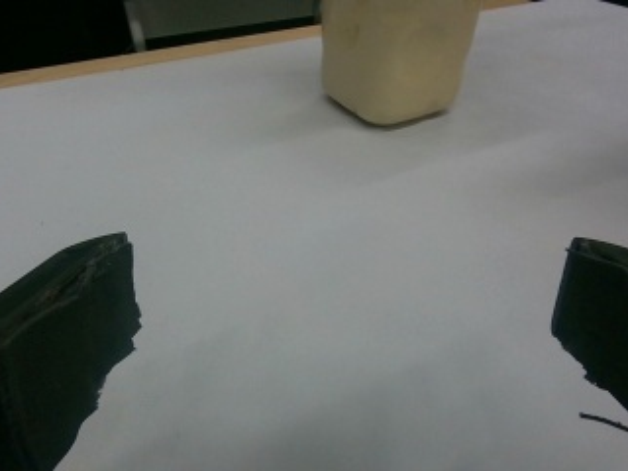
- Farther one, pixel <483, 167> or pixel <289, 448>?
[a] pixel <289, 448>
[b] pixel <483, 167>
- [b]
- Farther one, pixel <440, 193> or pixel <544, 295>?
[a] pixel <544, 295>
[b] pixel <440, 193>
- [b]
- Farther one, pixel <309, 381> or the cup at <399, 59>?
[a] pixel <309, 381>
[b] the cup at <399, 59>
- [b]
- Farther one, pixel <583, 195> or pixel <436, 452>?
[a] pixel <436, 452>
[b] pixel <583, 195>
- [b]
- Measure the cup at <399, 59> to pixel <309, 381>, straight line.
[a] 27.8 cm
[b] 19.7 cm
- [b]
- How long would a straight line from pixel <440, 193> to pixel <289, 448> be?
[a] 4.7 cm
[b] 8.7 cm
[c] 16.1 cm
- [c]
